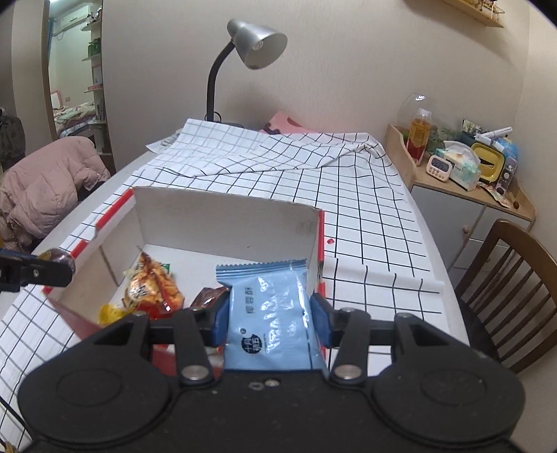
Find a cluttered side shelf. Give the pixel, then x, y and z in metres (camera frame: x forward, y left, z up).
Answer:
(463, 171), at (0.621, -0.582, 0.202)

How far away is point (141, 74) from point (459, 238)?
1371 mm

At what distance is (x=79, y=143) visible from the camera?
0.80 metres

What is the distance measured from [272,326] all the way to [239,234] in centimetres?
25.4

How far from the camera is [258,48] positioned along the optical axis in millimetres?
531

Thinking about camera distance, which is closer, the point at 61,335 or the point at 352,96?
the point at 61,335

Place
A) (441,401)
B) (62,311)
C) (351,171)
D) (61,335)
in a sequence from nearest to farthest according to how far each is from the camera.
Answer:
(441,401), (62,311), (61,335), (351,171)

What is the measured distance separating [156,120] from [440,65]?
1168 millimetres

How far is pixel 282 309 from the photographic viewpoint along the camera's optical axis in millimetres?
125

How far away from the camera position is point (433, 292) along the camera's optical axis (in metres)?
0.36

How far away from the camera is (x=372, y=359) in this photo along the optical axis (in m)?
0.27

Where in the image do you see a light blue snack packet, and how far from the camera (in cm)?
(269, 313), 12.3 cm

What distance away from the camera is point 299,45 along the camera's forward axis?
2.364 feet

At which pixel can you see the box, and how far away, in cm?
(222, 223), 35.6 cm

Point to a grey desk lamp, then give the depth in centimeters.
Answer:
[256,45], 51.6 centimeters

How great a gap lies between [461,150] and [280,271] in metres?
0.83

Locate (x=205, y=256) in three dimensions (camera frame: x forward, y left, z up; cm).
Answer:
(39.0, 10.5, -3.0)

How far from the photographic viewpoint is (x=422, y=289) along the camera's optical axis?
1.173ft

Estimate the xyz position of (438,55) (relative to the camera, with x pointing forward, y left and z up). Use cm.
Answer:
(61.9, -59.8, 65.8)

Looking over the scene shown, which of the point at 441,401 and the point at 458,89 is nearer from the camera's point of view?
the point at 441,401

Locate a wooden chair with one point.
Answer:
(504, 278)

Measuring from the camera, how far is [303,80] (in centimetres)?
80.3
